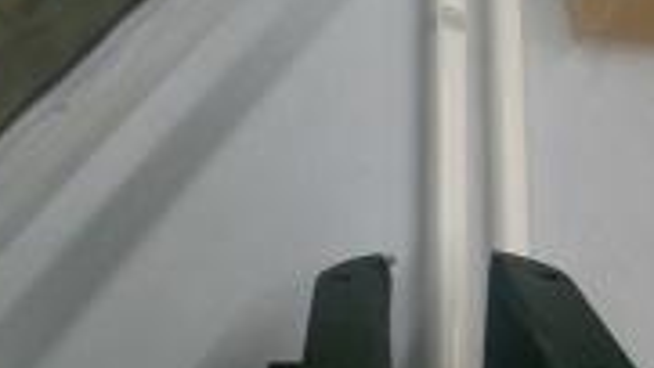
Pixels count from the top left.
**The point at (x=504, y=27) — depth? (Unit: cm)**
~16.6 centimetres

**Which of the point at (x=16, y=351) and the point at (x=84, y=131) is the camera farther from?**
the point at (x=84, y=131)

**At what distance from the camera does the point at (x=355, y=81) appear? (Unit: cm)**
~15.4 centimetres

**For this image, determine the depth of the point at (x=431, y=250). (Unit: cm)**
~13.5 centimetres

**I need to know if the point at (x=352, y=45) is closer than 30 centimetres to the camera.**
yes

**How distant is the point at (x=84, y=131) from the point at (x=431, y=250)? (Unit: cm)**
~6.4 centimetres

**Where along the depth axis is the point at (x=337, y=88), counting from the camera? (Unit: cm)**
~15.3 centimetres

